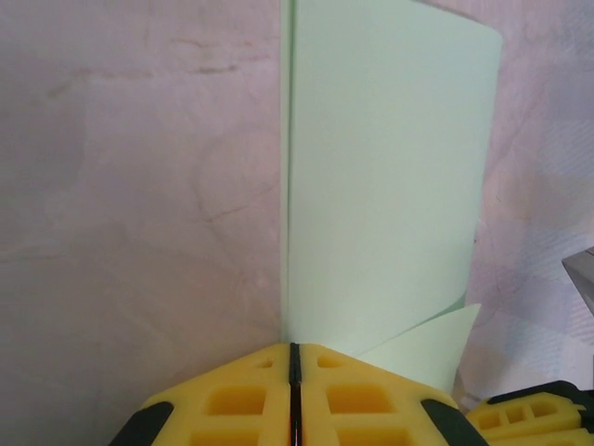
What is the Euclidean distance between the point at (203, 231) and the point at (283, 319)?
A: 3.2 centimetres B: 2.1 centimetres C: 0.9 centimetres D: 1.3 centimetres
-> A
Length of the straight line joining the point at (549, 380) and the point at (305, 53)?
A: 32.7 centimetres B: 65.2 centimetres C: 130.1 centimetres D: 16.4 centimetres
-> A
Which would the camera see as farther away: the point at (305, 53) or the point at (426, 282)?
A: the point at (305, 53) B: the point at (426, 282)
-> B
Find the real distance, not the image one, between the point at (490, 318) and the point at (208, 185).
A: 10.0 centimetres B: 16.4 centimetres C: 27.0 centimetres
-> B
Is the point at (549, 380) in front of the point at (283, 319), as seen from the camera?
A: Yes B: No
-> B
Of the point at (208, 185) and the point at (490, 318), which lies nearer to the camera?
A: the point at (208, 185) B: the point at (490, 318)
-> A
